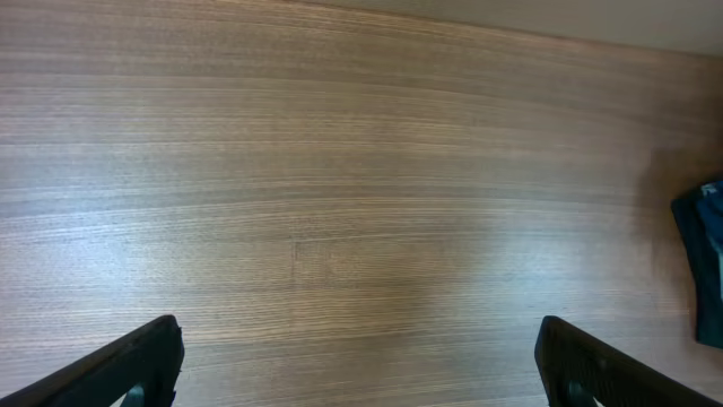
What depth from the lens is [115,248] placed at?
0.36 m

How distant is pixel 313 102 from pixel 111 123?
20.9 centimetres

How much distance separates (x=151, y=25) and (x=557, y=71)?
1.666ft

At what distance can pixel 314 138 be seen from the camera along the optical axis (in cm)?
41.4

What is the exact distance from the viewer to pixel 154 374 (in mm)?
83

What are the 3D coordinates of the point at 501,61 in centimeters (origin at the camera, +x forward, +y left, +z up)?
(48.2, -18.4, 18.8)

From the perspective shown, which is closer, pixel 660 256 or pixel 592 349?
pixel 592 349

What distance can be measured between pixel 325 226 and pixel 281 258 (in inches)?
2.27

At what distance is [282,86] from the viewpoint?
415 mm

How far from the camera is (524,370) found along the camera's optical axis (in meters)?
0.43

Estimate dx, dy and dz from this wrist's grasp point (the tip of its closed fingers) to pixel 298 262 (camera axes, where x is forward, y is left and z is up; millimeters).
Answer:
(296, 66, -29)

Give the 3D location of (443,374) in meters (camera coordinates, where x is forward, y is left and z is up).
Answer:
(0.408, -0.091, -0.190)

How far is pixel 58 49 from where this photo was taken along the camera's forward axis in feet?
1.22

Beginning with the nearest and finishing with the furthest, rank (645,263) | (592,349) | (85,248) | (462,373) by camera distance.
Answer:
(592,349) < (85,248) < (462,373) < (645,263)

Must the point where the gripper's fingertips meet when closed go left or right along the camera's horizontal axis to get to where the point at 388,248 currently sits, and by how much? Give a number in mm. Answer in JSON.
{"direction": "right", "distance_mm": 30}

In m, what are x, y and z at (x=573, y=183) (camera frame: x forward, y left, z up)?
(0.480, -0.279, 0.027)

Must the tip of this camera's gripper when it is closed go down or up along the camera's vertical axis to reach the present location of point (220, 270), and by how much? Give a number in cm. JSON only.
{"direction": "down", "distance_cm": 3.4}

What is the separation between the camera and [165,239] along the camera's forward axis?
1.205 feet

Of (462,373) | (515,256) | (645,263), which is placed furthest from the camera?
(645,263)

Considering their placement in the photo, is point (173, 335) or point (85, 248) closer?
point (173, 335)

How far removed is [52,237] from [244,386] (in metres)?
0.23

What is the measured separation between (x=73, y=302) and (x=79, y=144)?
6.08 inches

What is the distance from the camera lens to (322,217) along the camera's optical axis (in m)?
0.40

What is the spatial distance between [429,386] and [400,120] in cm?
30.5

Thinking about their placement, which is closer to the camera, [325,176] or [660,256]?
[325,176]

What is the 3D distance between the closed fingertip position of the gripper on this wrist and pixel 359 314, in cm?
31.4

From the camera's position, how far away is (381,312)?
1.322 feet
